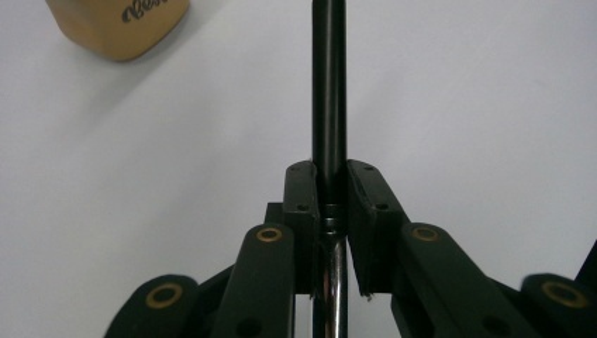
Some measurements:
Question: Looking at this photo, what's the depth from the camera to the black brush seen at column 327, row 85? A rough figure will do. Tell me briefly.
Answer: Depth: 3 in.

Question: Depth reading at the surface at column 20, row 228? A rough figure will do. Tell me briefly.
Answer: I'd estimate 7 in.

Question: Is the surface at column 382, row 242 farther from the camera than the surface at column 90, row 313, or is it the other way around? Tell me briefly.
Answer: Looks like the surface at column 90, row 313.

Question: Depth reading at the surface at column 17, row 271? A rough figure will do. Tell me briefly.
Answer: Roughly 7 in from the viewpoint.

